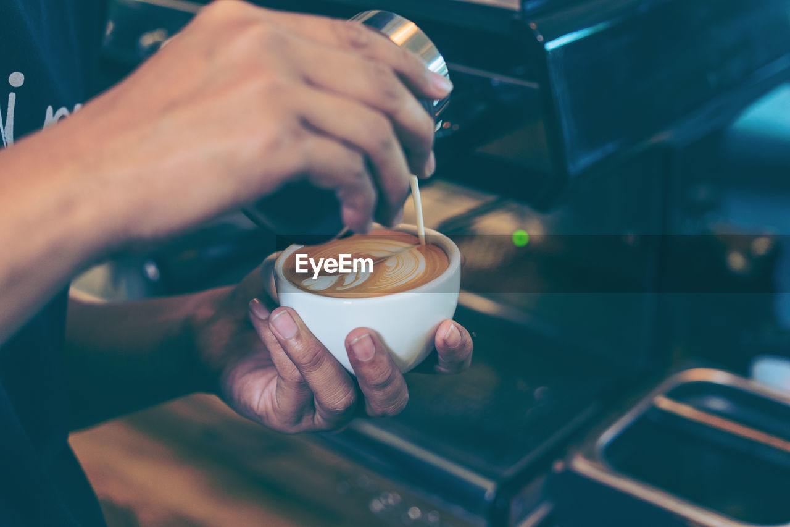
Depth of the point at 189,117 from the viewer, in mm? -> Its depth is about 381mm.
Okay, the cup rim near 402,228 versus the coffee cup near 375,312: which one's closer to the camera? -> It's the coffee cup.
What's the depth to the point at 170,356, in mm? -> Estimated at 652mm.
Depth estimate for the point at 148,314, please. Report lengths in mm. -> I'd say 684mm.
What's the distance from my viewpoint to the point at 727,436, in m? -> Looks like 0.720m.
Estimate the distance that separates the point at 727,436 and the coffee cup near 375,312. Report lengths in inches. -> About 14.4in, straight-line.
